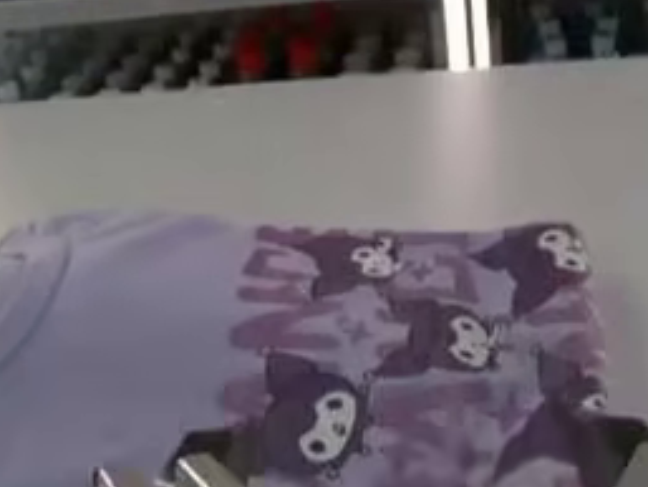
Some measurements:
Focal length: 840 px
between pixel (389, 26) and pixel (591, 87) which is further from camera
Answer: Pixel (389, 26) is the farther one.
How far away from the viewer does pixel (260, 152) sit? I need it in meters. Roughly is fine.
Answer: It's about 0.49 meters away.
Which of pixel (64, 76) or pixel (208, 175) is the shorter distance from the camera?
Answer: Pixel (208, 175), by the look of it.
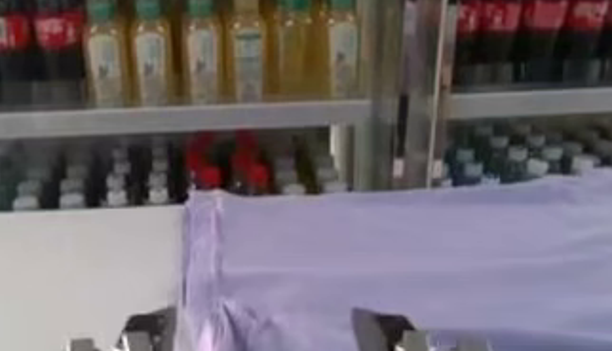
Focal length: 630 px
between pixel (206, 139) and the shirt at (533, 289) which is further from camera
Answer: Pixel (206, 139) is the farther one.
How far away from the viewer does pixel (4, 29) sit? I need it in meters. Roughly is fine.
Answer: It's about 0.85 meters away.
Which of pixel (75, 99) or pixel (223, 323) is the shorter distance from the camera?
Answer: Pixel (223, 323), by the look of it.
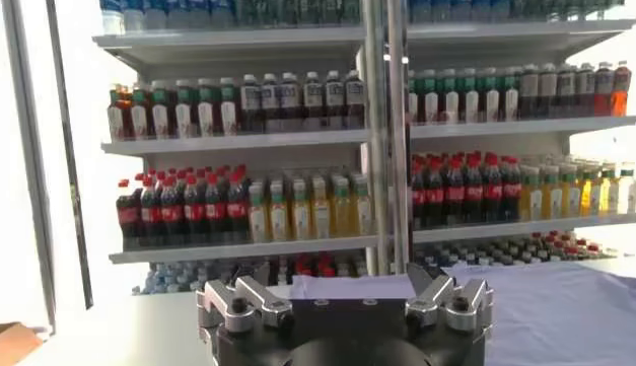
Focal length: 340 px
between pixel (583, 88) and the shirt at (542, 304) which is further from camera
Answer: Pixel (583, 88) is the farther one.
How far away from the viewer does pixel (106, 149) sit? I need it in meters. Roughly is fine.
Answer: It's about 1.07 meters away.
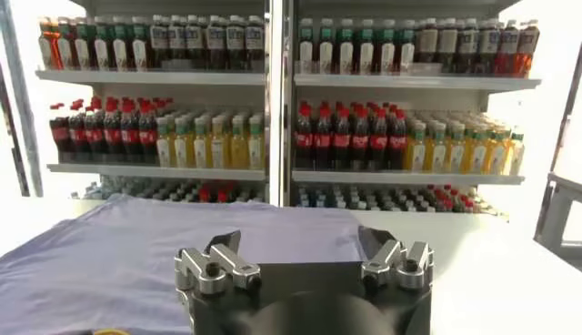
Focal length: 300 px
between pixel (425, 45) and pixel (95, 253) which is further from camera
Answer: Pixel (425, 45) is the farther one.
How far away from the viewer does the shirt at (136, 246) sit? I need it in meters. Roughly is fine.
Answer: It's about 0.48 meters away.
